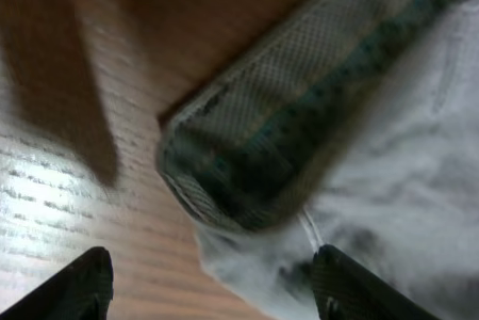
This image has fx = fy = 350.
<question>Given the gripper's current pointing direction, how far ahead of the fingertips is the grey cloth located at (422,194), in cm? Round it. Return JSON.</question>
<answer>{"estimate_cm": 6}</answer>
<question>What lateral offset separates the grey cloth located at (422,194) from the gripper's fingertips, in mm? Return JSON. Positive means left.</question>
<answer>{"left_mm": -94}</answer>
